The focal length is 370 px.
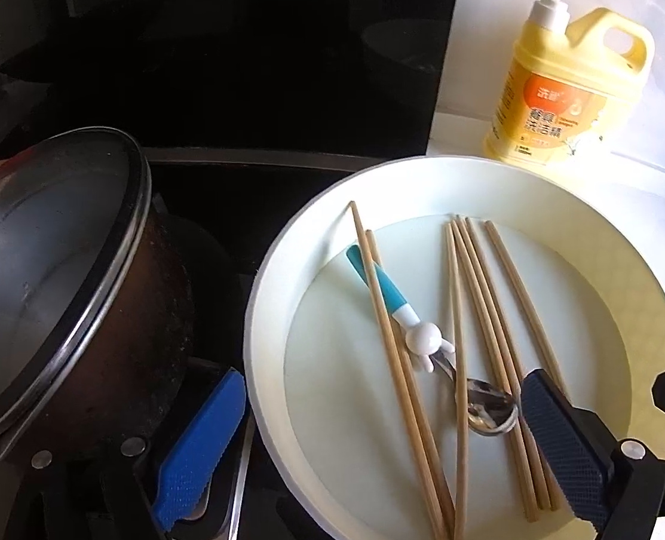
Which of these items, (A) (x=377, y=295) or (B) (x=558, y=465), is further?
(A) (x=377, y=295)

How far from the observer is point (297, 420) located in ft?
0.671

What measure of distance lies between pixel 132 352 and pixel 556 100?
356 millimetres

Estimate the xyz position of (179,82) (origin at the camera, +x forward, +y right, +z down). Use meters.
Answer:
(0.324, -0.166, -0.192)

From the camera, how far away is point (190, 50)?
0.292 meters

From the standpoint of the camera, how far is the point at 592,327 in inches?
9.13

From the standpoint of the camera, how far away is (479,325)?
23.7 cm

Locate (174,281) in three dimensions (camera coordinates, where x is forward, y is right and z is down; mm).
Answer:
(177, -82, 6)

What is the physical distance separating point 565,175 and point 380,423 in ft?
1.029

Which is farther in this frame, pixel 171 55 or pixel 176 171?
pixel 176 171

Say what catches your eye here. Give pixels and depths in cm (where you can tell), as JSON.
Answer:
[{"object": "dark lidded pot", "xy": [25, 290]}, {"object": "yellow dish soap bottle", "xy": [569, 93], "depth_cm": 24.6}, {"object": "white round basin", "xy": [653, 302], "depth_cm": 19.4}]

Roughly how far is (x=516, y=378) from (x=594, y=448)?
0.544 feet

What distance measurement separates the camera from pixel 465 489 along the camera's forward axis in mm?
169

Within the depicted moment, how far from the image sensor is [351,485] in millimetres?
180

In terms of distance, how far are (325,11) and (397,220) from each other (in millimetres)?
190

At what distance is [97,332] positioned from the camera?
0.107 meters

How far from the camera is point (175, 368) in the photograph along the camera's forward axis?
171 mm

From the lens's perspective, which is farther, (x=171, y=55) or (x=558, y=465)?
(x=171, y=55)
